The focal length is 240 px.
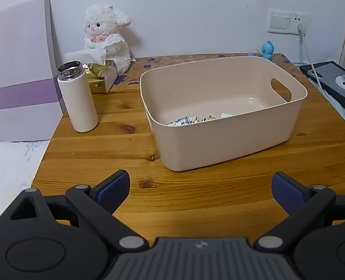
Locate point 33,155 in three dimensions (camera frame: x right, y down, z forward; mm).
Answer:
(-550, 74, 816)

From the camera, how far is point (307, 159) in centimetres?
41.5

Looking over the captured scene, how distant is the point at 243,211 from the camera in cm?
35.3

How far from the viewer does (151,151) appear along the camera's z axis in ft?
1.53

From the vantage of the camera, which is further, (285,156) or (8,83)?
(8,83)

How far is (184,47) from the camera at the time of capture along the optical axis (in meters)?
0.80

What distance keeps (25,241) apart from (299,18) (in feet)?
3.16

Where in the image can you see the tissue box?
(103, 75)

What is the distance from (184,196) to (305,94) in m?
0.29

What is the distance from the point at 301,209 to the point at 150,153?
1.313ft

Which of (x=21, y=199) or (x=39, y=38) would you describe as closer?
(x=21, y=199)

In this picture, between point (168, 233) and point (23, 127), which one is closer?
point (168, 233)

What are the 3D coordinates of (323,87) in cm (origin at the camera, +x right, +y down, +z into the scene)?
(53.7, -17.8, 70.4)

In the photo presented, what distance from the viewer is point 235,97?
563 millimetres

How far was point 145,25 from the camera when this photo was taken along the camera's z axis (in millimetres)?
740

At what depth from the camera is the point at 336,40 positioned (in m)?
0.77

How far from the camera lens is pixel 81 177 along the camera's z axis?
0.43 m

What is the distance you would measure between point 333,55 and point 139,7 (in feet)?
2.76
